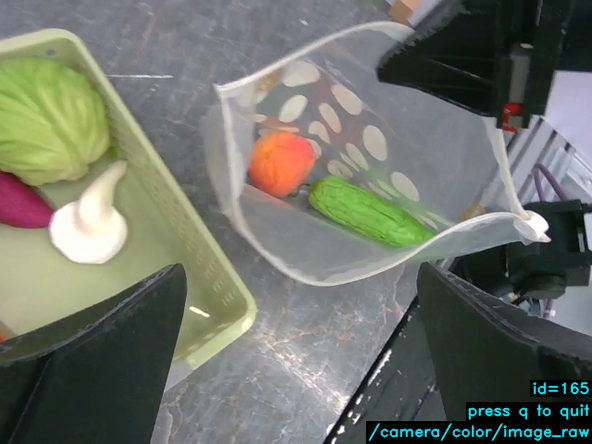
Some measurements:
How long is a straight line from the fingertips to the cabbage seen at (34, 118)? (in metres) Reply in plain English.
Measured from the fingertips, the cabbage seen at (34, 118) is 0.264 m away.

